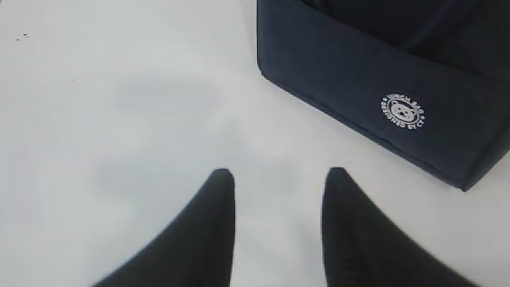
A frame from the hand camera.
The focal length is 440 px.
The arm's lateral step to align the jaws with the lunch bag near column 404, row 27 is 8.3 cm right.
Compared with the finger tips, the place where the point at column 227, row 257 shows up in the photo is lower.
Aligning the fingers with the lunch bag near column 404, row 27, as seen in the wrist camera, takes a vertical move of 0.5 cm up.
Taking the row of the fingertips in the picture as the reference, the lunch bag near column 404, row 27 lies above it.
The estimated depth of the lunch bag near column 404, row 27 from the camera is 28.1 cm.
